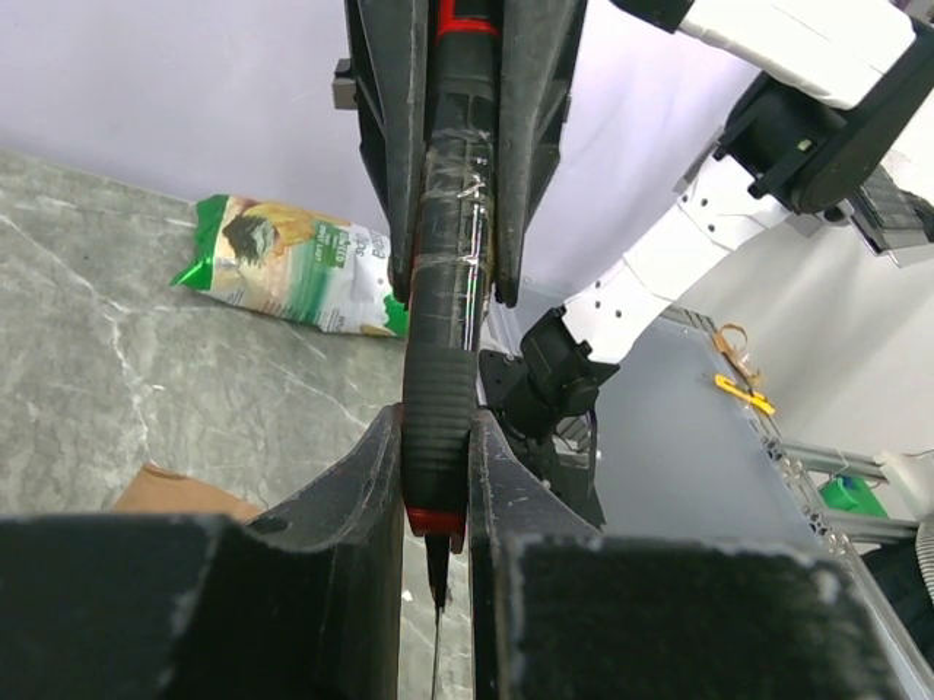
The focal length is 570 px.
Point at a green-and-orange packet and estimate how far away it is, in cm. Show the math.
Pixel: (273, 258)
Edge pixels: (286, 318), (316, 213)
Size in pixels = √((316 − 286)² + (318 − 213)²) = 109 px
True size ≈ 10.6 cm
Depth = focal length × true size / size in pixels = 570 × 10.6 / 109 = 55.4 cm
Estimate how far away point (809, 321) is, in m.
1.237
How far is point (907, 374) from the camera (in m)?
1.472
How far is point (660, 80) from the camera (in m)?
0.682
